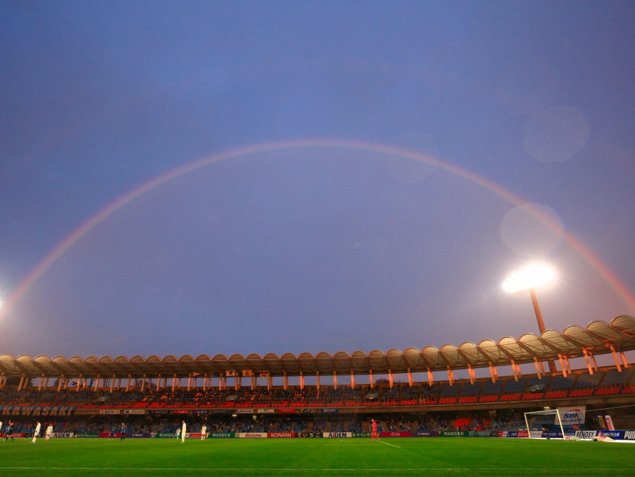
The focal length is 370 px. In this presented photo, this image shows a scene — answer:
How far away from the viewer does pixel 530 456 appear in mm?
16972

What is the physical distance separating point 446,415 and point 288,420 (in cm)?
2523

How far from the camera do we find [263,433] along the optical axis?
51239mm

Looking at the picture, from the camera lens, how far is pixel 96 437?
49516 millimetres

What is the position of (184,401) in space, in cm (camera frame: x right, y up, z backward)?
(-2207, -2693, -5963)

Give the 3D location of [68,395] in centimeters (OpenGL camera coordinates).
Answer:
(-4384, -2754, -6288)

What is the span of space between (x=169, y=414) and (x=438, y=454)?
58.2 meters

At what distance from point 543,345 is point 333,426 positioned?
3190 centimetres

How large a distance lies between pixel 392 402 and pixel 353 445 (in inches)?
1243

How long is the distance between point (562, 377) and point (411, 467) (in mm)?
50789

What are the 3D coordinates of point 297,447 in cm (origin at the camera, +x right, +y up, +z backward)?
(-145, -1470, -2569)

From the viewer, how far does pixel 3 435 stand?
49715mm

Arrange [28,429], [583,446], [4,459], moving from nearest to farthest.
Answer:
[4,459], [583,446], [28,429]

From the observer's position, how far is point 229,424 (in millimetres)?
59599

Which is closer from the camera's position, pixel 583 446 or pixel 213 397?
pixel 583 446

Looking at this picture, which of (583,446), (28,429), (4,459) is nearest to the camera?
(4,459)

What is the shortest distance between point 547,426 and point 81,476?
143 feet

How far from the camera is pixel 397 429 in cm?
5305

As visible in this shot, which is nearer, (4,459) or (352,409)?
(4,459)

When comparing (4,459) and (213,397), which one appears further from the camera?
(213,397)

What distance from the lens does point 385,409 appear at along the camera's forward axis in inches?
2201

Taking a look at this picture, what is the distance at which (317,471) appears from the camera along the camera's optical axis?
12.3 m

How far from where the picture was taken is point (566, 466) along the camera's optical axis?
12854 millimetres
